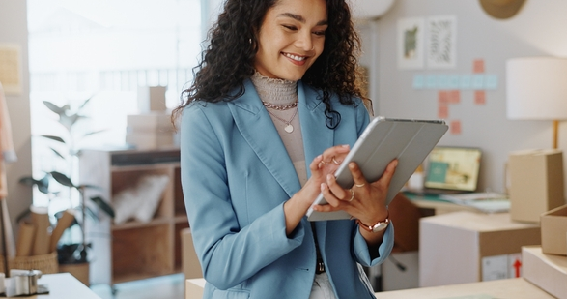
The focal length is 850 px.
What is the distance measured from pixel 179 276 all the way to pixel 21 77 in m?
1.79

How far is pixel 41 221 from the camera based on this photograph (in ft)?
16.9

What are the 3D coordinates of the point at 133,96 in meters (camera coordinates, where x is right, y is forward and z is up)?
(-1.11, 6.47, 0.40)

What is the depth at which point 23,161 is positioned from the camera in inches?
216

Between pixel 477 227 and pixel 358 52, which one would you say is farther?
pixel 477 227

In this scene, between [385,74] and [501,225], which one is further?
[385,74]

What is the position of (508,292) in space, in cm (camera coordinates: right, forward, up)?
(67, 251, -43)

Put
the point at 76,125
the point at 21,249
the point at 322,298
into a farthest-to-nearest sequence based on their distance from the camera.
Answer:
the point at 76,125, the point at 21,249, the point at 322,298

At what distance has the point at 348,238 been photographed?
1699mm

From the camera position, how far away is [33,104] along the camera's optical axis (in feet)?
19.6

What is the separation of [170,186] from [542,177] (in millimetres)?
2849

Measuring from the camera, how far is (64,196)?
5949mm

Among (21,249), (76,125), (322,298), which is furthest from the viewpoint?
(76,125)

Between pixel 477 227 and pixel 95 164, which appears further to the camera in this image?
pixel 95 164

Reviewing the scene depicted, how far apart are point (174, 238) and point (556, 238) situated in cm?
377

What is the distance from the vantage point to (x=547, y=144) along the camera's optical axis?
4.63 metres

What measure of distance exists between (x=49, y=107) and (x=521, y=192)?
3.02 meters

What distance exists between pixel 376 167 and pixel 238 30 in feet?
1.38

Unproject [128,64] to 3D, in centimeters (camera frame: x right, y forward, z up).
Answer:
(-115, 646, 63)

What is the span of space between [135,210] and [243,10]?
14.0 feet

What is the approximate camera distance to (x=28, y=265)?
16.6 ft

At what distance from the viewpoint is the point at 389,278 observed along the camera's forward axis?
5.21 meters

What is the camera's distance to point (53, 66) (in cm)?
613
